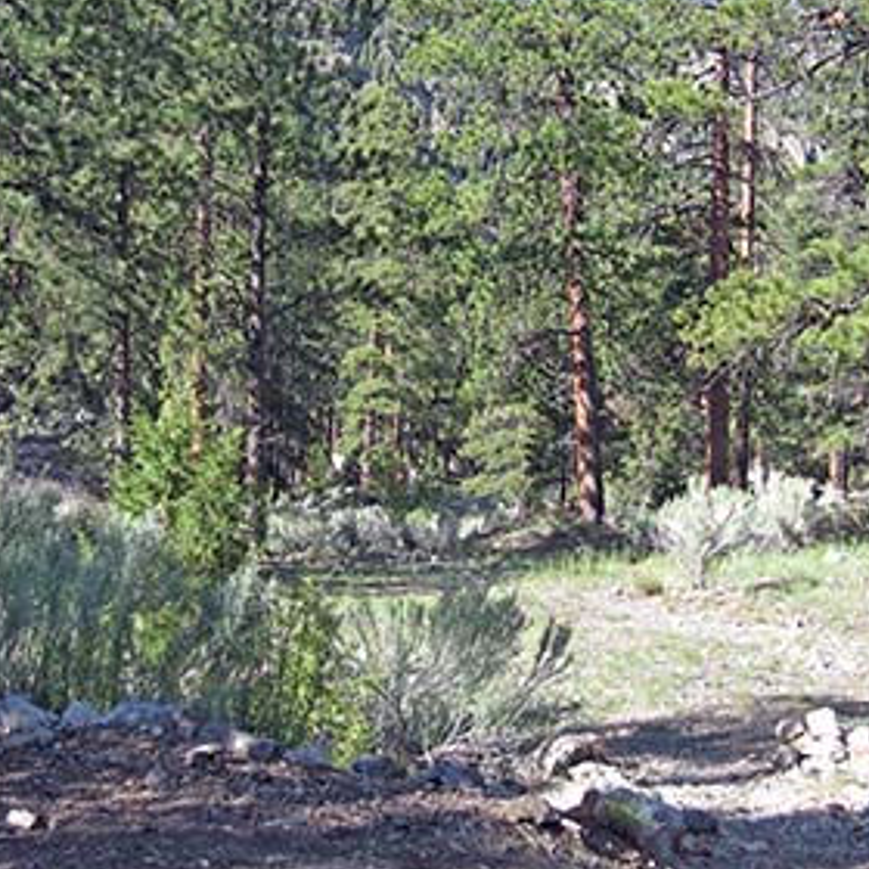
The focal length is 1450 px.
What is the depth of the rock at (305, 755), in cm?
483.4
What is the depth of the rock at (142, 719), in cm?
502.0
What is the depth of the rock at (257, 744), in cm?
476.0
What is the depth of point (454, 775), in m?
4.965
